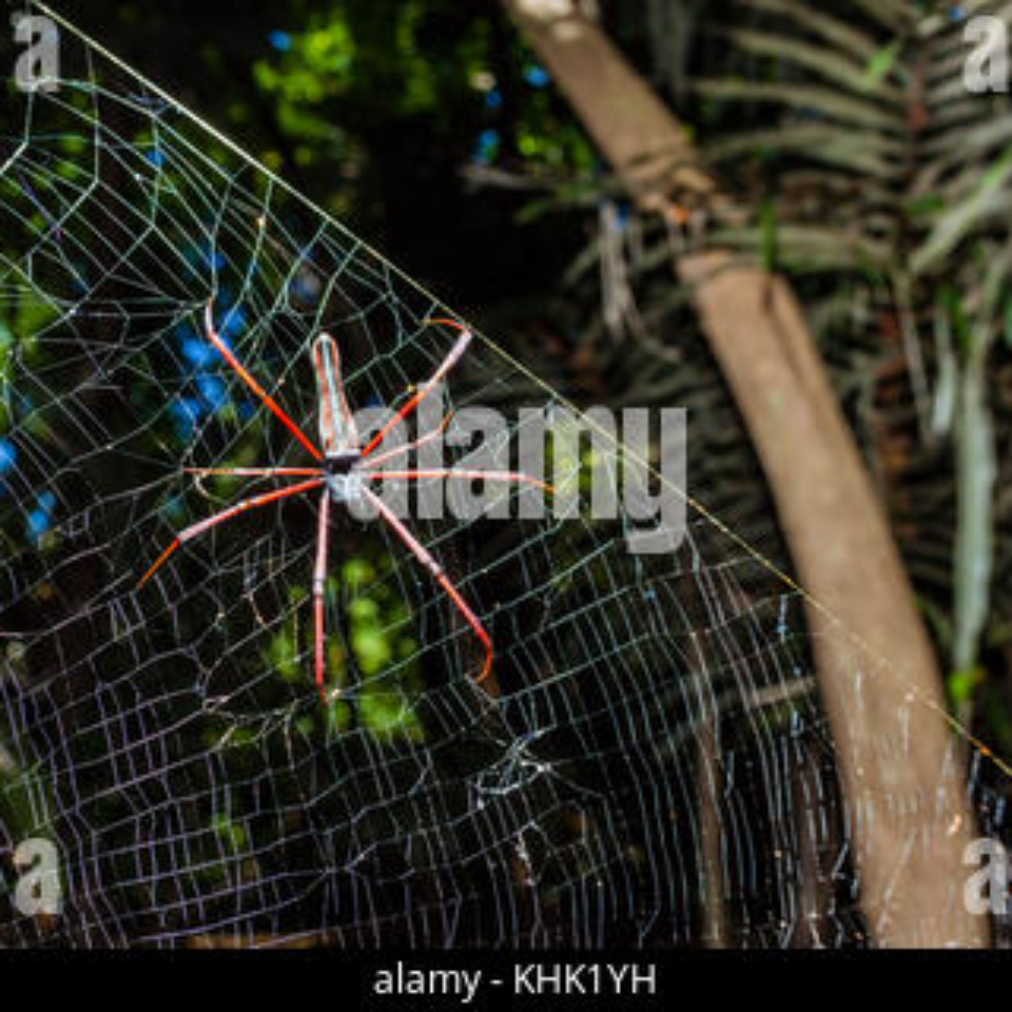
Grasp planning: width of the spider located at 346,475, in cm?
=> Looks like 8.3 centimetres.
